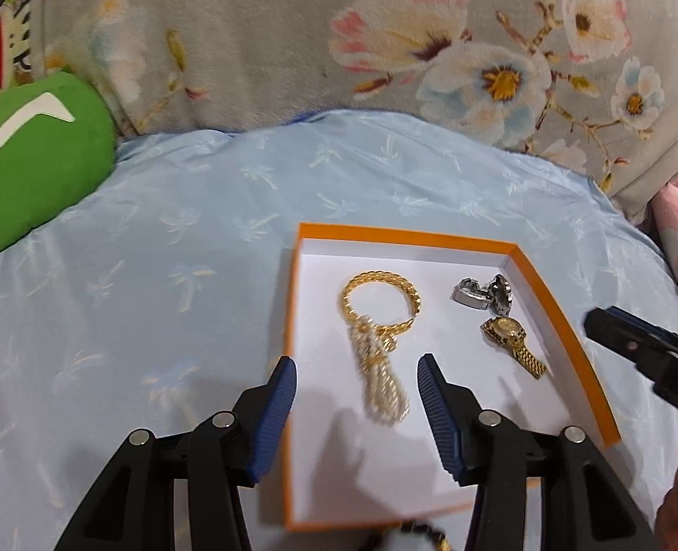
The straight-line distance between the surface at (534, 179) and the surface at (282, 258) is 40.2 cm.
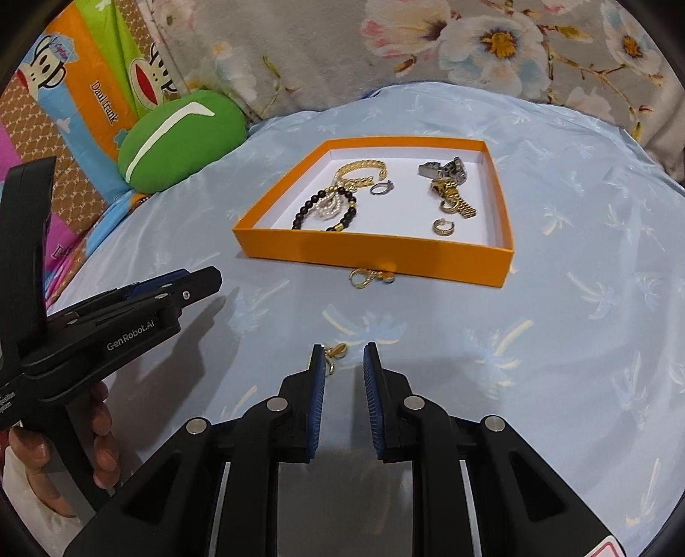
The straight-line distance between the surface at (196, 322) and the surface at (384, 409) is 16.8 cm.
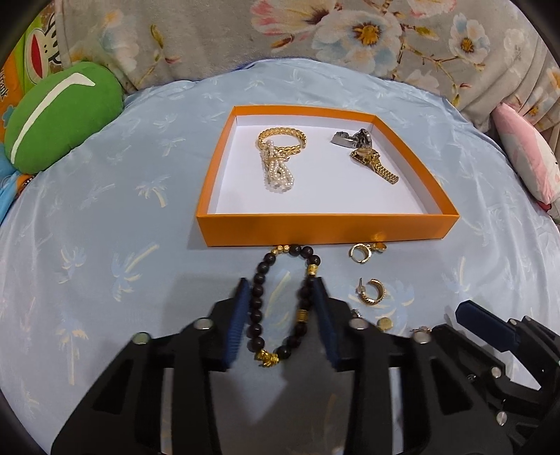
The straight-line distance between the surface at (151, 253) and the surface at (168, 65) is 48.6 cm.
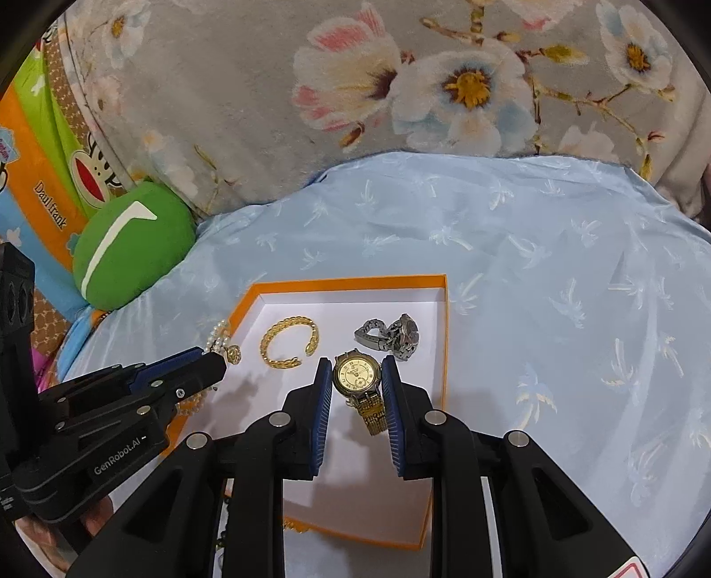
The straight-line distance between the surface at (437, 206) and the surface at (183, 371) is 31.5 cm.
